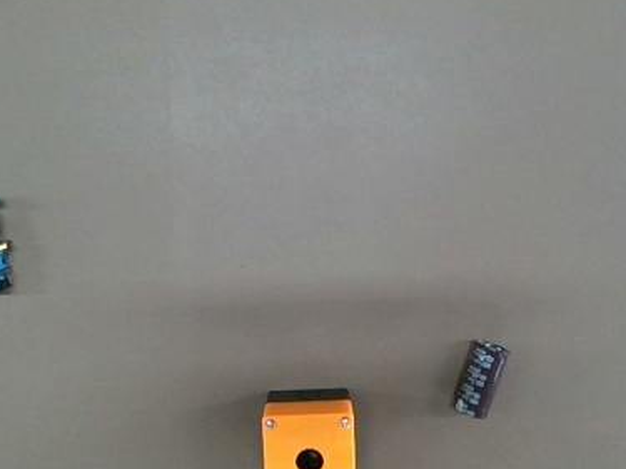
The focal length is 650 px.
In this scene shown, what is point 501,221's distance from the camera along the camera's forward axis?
54.4 cm

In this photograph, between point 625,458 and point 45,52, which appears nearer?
point 45,52

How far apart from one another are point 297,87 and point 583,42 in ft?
0.77

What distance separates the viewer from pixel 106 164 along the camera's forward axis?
0.54 meters

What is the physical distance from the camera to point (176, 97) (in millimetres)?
533

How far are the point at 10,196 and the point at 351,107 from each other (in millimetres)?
291

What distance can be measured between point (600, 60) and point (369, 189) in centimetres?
21.5

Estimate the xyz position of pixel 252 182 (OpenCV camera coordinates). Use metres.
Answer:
(-0.050, -0.042, 0.540)

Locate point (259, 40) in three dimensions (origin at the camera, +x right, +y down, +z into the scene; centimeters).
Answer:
(-4.3, -15.5, 52.8)

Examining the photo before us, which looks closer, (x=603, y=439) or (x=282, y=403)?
(x=282, y=403)

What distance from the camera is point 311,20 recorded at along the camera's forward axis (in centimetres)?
52.7

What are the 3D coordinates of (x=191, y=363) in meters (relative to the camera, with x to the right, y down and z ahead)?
(-0.105, 0.112, 0.555)

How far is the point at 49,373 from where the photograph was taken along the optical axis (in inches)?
21.89

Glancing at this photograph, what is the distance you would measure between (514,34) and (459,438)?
0.35m

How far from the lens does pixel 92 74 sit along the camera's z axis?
1.741ft

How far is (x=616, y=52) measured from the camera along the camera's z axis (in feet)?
1.74

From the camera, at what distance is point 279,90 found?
53.2 centimetres

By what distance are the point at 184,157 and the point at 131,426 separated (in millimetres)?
239

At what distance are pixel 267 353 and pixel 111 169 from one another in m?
0.20

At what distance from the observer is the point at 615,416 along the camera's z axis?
0.56 m
